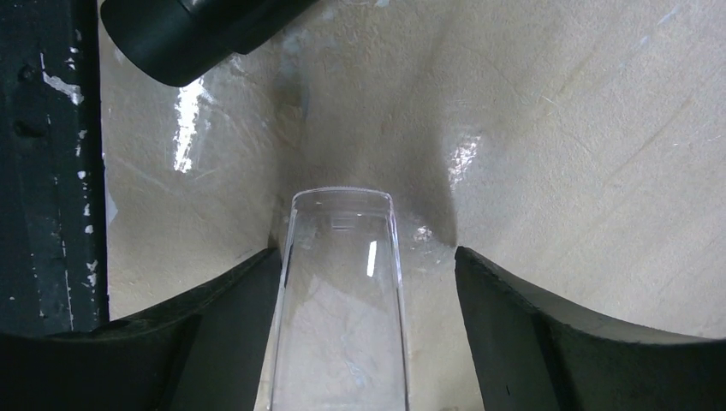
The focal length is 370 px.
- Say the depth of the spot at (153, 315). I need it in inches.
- Roughly 3.2in
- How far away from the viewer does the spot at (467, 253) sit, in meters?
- Roughly 0.138m
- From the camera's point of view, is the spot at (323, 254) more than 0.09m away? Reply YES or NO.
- YES
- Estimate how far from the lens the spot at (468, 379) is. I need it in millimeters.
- Roughly 207mm
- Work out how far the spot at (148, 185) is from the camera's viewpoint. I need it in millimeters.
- Roughly 131mm
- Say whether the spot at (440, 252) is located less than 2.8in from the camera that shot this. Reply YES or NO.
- NO
